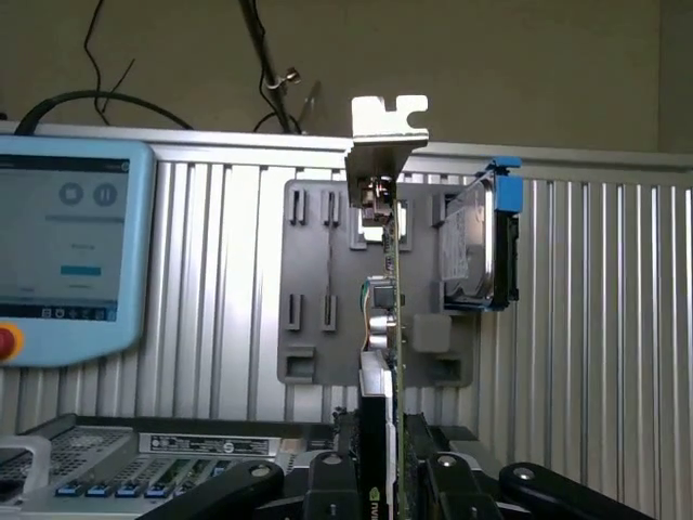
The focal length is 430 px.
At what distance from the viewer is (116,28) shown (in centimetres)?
135.1

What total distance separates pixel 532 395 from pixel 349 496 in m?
0.438

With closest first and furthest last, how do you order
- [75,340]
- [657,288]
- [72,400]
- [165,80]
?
[75,340]
[72,400]
[657,288]
[165,80]

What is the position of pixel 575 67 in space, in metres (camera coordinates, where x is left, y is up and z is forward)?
(-0.750, 0.645, 1.377)

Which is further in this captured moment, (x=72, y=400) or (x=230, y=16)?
(x=230, y=16)

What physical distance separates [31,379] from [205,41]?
1245 mm

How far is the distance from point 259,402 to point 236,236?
17.7 cm

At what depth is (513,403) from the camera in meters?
0.457

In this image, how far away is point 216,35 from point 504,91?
3.092 feet

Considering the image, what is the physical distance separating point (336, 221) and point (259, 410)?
0.212 meters

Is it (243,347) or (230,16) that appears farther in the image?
(230,16)

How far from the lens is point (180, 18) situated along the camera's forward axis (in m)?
1.360

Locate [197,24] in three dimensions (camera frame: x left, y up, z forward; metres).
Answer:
(0.477, 0.775, 1.360)

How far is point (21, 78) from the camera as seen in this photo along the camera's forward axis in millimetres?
1323

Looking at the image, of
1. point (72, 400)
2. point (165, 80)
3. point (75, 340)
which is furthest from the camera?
point (165, 80)

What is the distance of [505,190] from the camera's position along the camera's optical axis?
0.308 m

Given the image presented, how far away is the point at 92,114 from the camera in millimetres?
1294

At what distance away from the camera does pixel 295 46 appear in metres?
1.351

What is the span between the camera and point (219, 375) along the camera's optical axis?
1.468 feet

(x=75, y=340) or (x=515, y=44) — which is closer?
(x=75, y=340)

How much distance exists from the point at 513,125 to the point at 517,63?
0.213 meters

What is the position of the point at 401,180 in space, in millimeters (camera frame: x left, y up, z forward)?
(-61, 94, 473)

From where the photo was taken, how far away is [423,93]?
1346 mm
